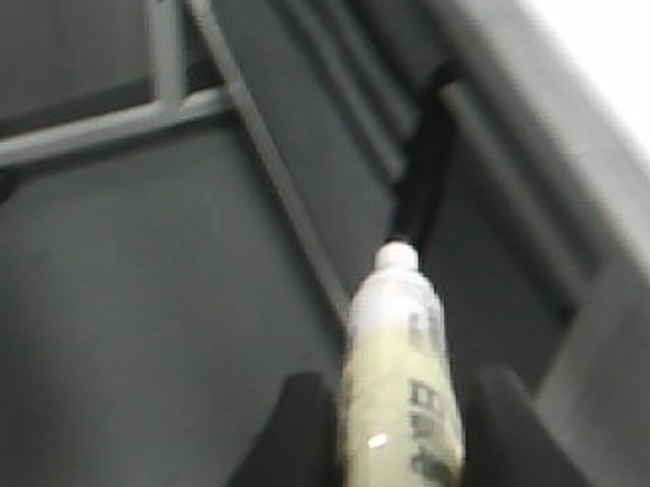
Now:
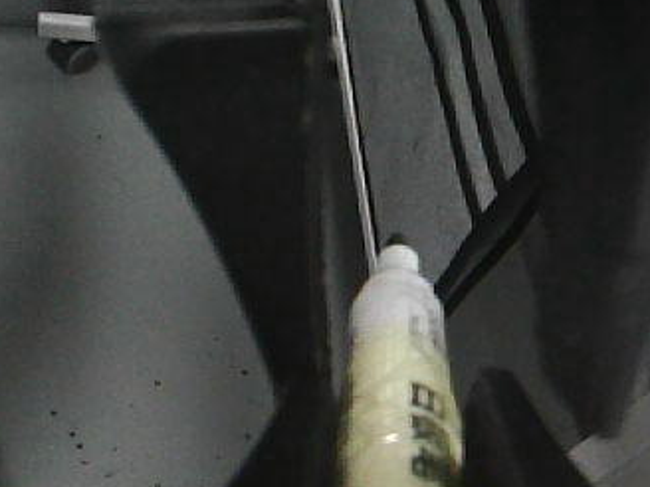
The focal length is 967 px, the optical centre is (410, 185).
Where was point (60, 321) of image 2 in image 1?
[55, 455]
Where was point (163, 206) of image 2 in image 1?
[123, 309]
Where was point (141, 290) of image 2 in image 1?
[127, 397]
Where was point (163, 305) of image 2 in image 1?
[153, 405]
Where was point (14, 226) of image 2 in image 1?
out of view
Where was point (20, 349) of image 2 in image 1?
out of view
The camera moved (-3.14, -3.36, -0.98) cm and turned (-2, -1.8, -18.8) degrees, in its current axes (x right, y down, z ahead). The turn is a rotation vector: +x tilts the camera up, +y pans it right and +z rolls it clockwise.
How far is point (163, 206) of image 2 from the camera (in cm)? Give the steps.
Same point in image 1: (123, 309)
Lens distortion: small
Without the rotation = (123, 309) rotated by (2, 1.8, 18.8) degrees = (137, 182)
Shift in x = 137 − 163 = -26 px
Pixels from centre = 137 − 410 = -273 px
Depth = (focal length × move right − pixels from centre × move ahead) ÷ shift = (967 × (-3.14) − (-273) × (-0.98)) ÷ (-26) = (-3036.38 − 267.54) ÷ (-26) = -3303.92 ÷ (-26) = 127.1 cm
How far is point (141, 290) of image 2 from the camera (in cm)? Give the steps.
Same point in image 1: (127, 397)
Lens distortion: small
Without the rotation = (127, 397) rotated by (2, 1.8, 18.8) degrees = (114, 265)
Shift in x = 114 − 141 = -27 px
Pixels from centre = 114 − 410 = -296 px
Depth = (focal length × move right − pixels from centre × move ahead) ÷ shift = (967 × (-3.14) − (-296) × (-0.98)) ÷ (-27) = (-3036.38 − 290.08) ÷ (-27) = -3326.46 ÷ (-27) = 123.2 cm
